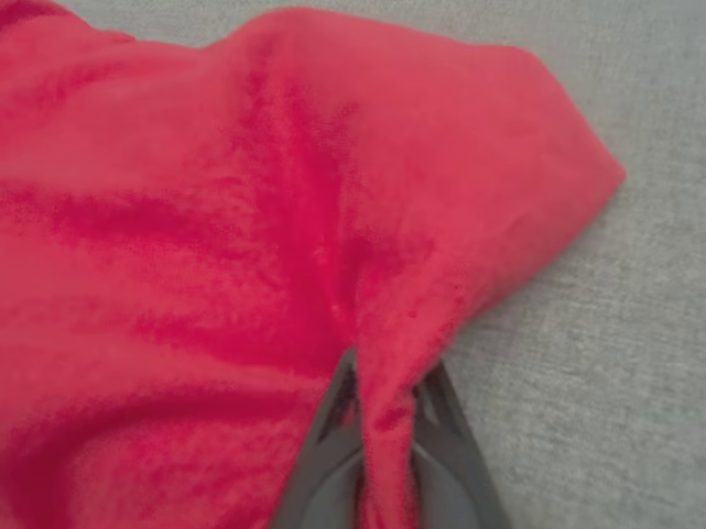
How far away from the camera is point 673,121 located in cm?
12.5

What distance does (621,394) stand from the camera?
91mm

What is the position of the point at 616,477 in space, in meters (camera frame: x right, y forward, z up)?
(0.043, 0.083, -0.035)

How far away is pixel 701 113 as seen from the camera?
0.408 feet

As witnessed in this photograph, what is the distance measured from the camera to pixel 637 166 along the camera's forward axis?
0.391 feet

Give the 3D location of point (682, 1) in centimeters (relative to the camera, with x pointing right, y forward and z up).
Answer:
(9.3, 15.3, 7.5)

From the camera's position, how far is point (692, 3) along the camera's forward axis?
15.1 centimetres

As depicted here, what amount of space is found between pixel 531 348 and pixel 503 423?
16 millimetres

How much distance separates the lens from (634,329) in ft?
0.318

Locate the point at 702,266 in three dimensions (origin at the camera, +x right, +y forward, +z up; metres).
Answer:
(0.067, 0.101, 0.000)

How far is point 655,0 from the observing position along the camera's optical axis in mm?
155

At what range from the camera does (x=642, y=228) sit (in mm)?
109

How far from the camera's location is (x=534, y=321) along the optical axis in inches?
4.04
